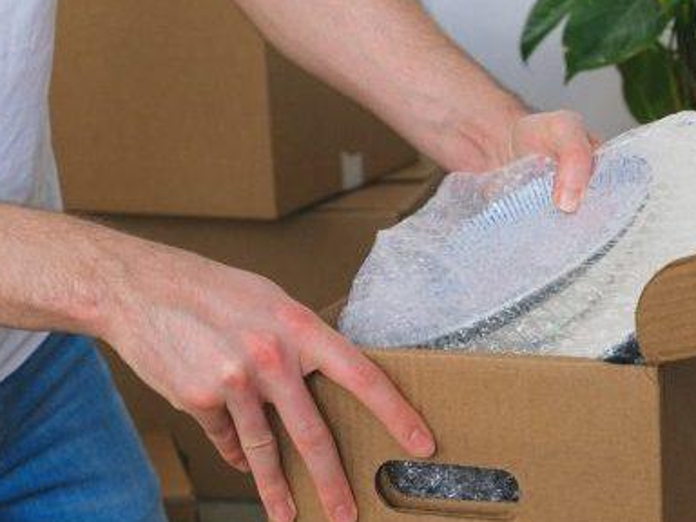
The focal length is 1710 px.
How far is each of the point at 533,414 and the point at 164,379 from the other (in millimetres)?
194

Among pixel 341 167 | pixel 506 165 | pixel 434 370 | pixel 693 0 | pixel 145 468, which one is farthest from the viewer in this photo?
pixel 341 167

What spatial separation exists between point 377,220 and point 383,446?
155cm

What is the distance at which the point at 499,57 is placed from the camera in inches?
116

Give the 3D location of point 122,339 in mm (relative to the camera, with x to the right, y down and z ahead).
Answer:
(-113, 40, 858)

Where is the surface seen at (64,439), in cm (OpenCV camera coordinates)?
(-20, 13, 120)

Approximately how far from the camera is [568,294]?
83cm

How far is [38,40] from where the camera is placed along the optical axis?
1137mm

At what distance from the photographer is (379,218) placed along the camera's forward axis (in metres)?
2.35

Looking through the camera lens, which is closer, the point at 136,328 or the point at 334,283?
the point at 136,328

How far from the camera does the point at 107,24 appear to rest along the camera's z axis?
225cm

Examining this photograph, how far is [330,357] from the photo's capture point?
79cm

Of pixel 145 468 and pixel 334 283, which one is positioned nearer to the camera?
pixel 145 468

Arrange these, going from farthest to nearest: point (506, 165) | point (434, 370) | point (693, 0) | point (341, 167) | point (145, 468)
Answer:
point (341, 167) > point (693, 0) > point (145, 468) > point (506, 165) > point (434, 370)

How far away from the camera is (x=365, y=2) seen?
121 centimetres

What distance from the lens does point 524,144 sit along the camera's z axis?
108cm

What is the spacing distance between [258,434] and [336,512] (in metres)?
0.05

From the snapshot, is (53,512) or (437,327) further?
(53,512)

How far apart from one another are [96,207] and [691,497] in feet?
5.62

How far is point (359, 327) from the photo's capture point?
880mm

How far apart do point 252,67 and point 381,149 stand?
348mm

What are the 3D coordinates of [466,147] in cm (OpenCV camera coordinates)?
(8, -8, 115)

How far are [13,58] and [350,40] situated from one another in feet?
0.80
